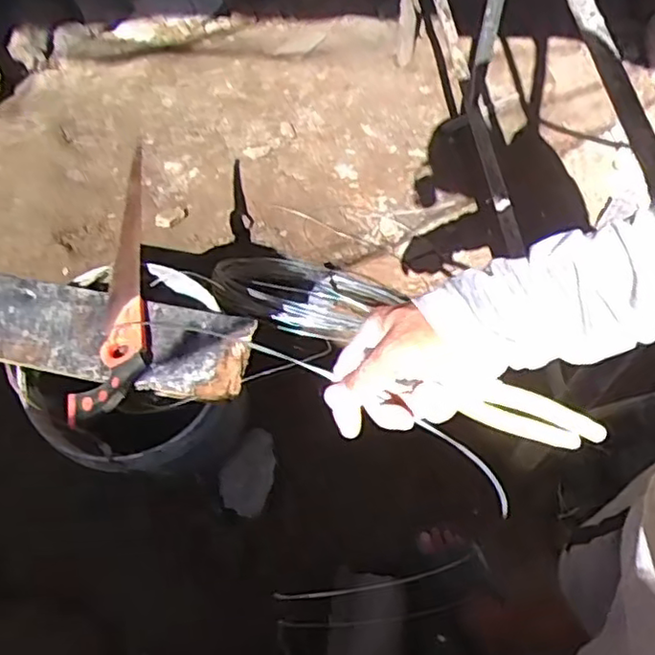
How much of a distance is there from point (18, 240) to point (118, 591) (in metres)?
0.858

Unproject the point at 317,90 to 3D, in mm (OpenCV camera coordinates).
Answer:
(-30, -697, 1952)

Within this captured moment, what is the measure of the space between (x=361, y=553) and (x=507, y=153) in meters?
1.092

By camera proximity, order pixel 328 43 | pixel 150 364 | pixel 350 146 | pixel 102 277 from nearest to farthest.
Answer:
1. pixel 150 364
2. pixel 102 277
3. pixel 350 146
4. pixel 328 43

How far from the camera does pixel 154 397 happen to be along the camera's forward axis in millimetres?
928

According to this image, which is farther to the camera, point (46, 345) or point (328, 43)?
point (328, 43)

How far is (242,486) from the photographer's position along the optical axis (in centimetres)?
124.0

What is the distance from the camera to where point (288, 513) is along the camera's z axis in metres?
1.229

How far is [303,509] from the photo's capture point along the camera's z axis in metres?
1.239

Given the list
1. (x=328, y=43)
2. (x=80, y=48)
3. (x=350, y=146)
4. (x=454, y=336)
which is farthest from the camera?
(x=80, y=48)

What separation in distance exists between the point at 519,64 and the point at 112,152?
1259 mm

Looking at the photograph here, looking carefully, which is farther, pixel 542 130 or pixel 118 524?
pixel 542 130

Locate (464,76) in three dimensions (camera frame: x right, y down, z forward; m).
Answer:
(0.277, -0.507, 1.338)

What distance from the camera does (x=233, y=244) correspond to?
1656 millimetres

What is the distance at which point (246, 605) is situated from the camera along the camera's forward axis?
1.176 meters

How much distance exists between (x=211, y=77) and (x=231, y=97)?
0.108 meters

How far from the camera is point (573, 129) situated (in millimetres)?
2070

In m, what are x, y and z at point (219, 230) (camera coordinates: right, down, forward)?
(-0.269, -0.243, 1.656)

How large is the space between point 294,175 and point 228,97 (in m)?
0.409

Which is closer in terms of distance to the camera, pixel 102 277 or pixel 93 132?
pixel 102 277

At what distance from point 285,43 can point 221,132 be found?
1.591ft

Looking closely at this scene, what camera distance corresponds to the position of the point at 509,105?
194.0 centimetres

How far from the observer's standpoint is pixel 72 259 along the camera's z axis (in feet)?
5.218
